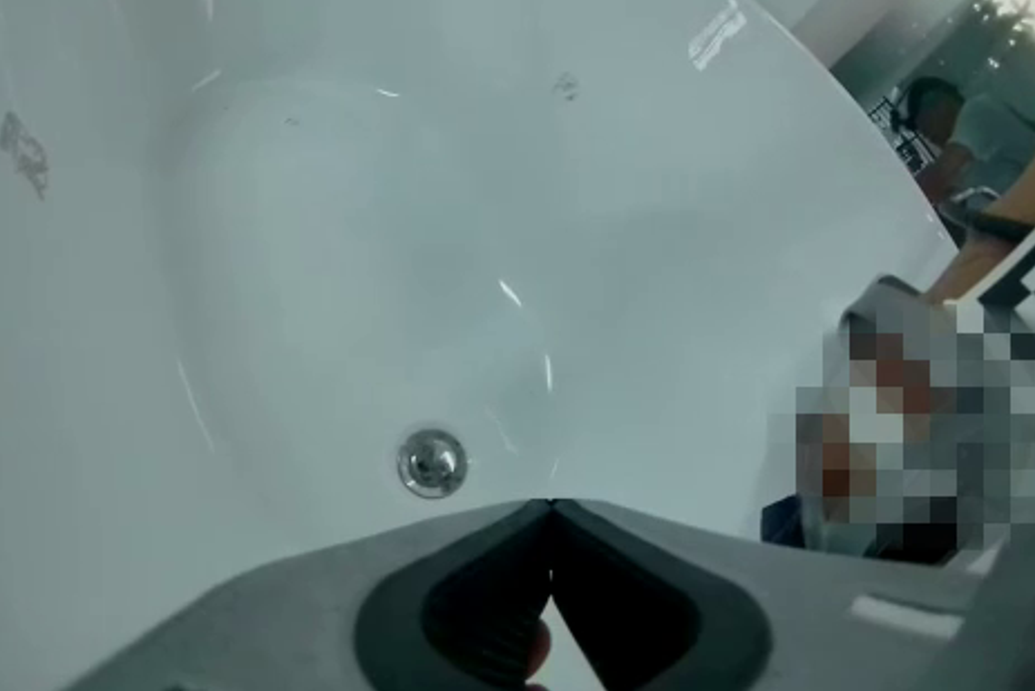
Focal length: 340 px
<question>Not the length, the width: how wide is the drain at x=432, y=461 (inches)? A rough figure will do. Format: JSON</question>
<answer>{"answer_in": 3}</answer>
